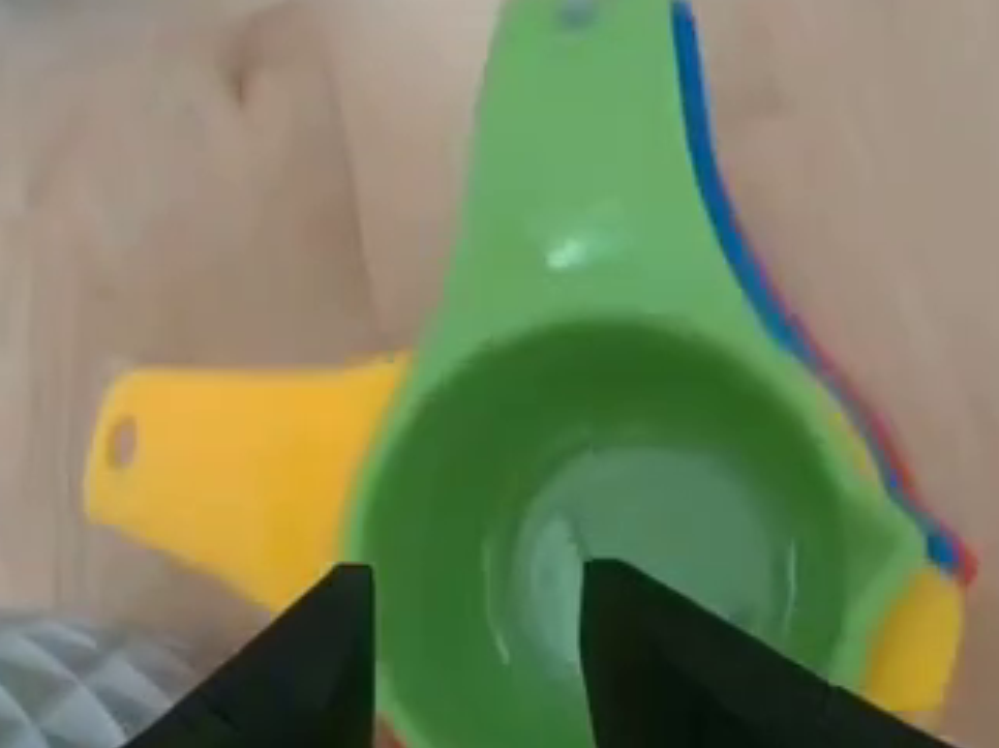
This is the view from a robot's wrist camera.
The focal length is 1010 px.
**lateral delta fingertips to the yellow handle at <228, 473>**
Approximately 4cm left.

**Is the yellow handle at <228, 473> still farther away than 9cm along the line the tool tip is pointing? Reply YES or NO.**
NO.

